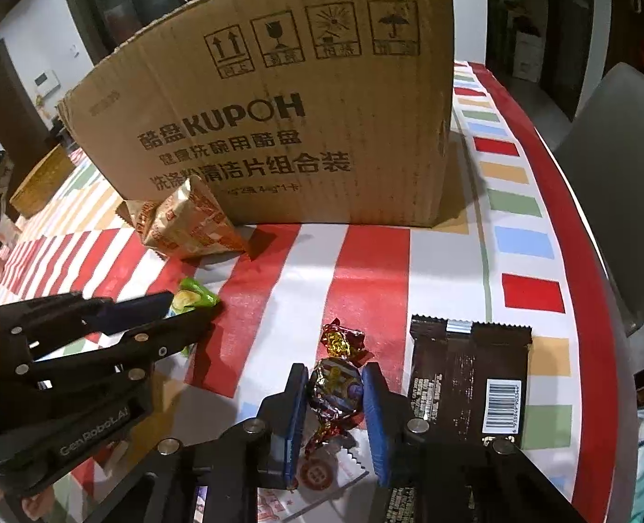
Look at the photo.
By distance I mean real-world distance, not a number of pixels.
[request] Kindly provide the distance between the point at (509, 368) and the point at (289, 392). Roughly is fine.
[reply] Roughly 9 cm
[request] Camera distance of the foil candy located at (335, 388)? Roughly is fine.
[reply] Roughly 11 cm
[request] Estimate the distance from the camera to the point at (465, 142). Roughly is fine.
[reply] Roughly 22 cm
